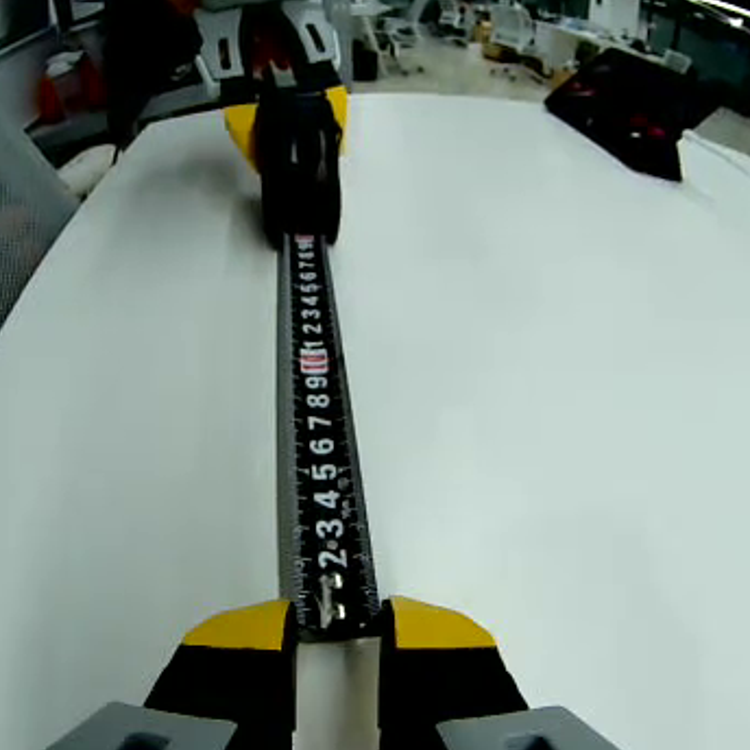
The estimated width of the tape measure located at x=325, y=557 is 2.6 cm.
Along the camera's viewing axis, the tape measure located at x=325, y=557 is 12.7 cm out.
